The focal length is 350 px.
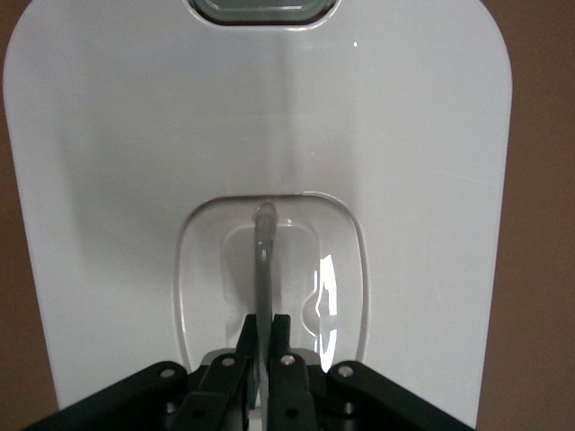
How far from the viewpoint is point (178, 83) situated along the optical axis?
0.180m

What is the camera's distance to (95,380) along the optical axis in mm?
214

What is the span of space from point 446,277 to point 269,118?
0.466 ft

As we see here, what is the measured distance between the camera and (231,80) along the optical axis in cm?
18.0

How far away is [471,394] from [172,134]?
261 mm

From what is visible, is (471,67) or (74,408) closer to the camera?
(74,408)

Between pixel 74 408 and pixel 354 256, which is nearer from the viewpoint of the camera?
pixel 74 408

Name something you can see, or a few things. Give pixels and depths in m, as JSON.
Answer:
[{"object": "lid", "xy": [136, 180], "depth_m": 0.190}, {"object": "thin handle", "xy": [262, 260], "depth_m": 0.185}]

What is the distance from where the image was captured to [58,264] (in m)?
0.197

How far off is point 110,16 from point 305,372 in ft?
0.609

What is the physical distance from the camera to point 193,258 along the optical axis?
202 millimetres

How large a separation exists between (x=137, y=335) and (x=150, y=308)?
20mm

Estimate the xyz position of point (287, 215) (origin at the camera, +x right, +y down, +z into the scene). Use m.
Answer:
(-0.001, -0.002, 0.201)

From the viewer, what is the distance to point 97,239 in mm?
194

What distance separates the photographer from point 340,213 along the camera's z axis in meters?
0.203

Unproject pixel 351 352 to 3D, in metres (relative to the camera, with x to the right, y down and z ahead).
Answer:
(0.039, 0.085, 0.221)

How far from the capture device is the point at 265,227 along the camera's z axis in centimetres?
19.4
